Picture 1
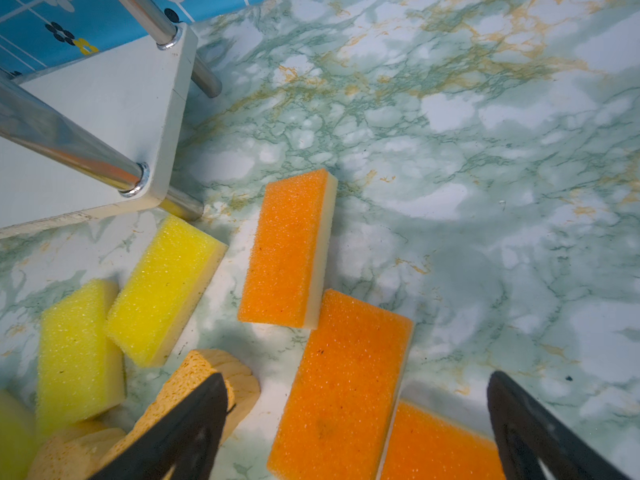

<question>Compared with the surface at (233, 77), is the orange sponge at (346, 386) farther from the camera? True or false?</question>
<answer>false</answer>
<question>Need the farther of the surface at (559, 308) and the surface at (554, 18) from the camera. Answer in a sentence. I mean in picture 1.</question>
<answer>Depth comparison of the surface at (559, 308) and the surface at (554, 18): the farther is the surface at (554, 18).</answer>
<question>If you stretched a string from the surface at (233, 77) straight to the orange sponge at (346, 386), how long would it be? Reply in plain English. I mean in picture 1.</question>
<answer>Straight-line distance, the surface at (233, 77) to the orange sponge at (346, 386): 36.1cm.</answer>
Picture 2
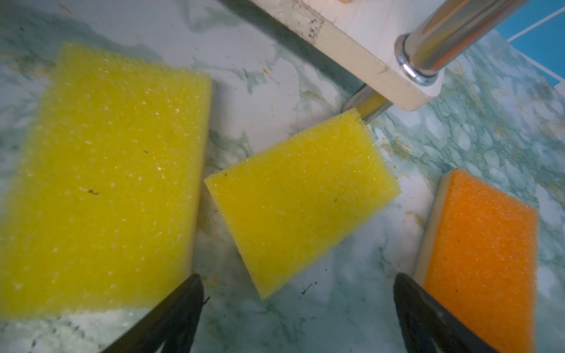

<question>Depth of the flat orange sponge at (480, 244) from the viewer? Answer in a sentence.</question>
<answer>The flat orange sponge at (480, 244) has a depth from the camera of 14.8cm.</answer>
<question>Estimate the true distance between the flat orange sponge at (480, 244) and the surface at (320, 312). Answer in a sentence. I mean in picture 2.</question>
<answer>distance from the flat orange sponge at (480, 244) to the surface at (320, 312) is roughly 12.8cm</answer>
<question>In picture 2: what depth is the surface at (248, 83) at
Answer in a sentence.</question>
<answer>The depth of the surface at (248, 83) is 14.9cm.</answer>
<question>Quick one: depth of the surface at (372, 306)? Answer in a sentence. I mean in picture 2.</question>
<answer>The depth of the surface at (372, 306) is 13.9cm.</answer>
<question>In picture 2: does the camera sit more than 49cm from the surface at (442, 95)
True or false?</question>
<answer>false</answer>
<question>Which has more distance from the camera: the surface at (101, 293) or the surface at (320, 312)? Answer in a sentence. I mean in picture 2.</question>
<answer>Looking at the surface at (320, 312) and the surface at (101, 293), the one further back is the surface at (320, 312).</answer>
